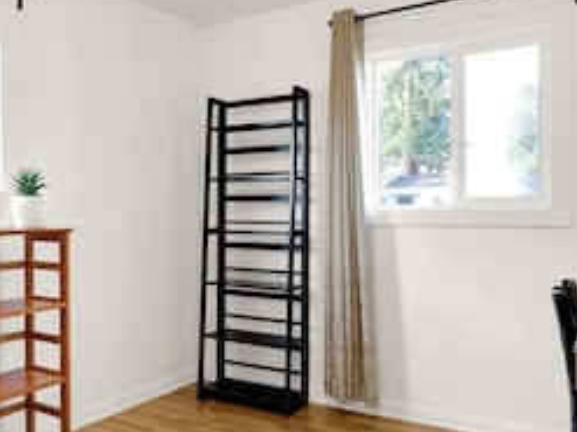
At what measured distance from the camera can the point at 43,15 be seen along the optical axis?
3210 mm

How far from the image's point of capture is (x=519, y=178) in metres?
3.64

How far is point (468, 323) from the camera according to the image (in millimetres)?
3697

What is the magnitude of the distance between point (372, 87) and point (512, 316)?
1.45 m

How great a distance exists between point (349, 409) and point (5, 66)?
269cm

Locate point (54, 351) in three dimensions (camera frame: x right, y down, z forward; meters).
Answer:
(-1.23, 0.71, 3.28)

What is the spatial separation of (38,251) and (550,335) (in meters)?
2.57

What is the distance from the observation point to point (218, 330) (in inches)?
164

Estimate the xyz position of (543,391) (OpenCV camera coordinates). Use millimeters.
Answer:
(1189, 849, 3527)

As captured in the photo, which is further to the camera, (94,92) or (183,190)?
(183,190)

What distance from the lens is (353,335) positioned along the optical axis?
3.83 m

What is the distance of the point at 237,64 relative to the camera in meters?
4.33

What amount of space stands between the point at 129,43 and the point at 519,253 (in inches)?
96.0

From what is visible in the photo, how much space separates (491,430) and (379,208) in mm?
1270

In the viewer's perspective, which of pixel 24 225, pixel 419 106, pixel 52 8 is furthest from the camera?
pixel 419 106

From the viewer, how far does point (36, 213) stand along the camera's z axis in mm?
2778

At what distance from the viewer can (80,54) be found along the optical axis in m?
3.47

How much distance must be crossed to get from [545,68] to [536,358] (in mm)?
1431

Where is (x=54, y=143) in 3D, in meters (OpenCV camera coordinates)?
(-1.25, -0.39, 3.31)

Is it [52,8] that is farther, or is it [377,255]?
[377,255]

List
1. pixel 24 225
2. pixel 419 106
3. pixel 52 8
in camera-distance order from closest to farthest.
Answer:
pixel 24 225
pixel 52 8
pixel 419 106

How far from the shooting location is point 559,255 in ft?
11.5

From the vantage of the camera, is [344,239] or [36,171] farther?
[344,239]
